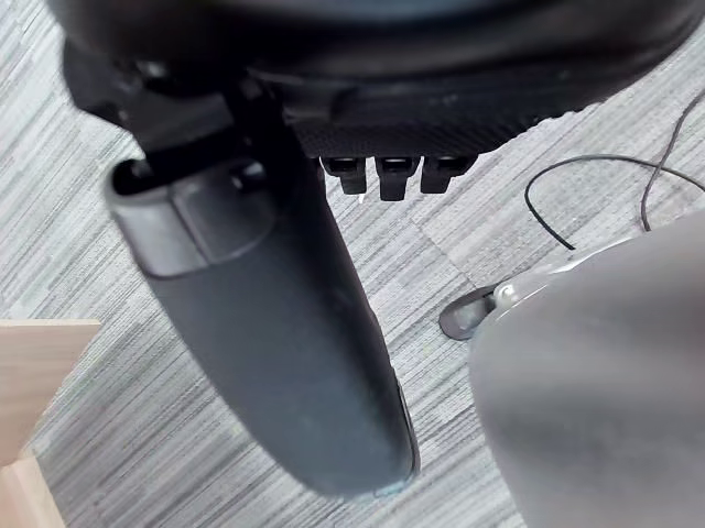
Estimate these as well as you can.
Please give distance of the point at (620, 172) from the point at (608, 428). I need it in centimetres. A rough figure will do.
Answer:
Roughly 56 cm
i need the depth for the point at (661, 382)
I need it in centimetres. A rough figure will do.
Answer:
Roughly 12 cm
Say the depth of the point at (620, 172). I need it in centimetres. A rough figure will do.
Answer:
Roughly 53 cm
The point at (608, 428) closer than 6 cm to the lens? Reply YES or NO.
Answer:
NO
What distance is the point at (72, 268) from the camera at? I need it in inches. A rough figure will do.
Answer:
Roughly 32 in
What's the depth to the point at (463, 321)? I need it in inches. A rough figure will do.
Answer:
Roughly 22 in
